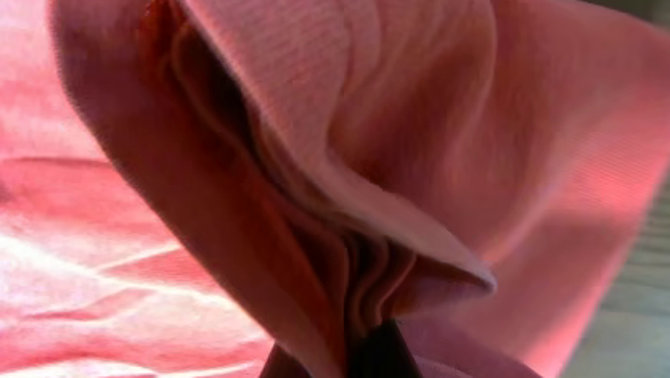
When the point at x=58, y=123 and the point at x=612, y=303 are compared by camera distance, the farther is the point at x=612, y=303.
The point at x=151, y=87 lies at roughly 9cm from the camera.
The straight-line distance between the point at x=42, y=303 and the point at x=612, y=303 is 22cm.
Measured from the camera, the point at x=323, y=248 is 9cm away.
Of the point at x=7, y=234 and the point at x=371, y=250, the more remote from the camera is the point at x=7, y=234.
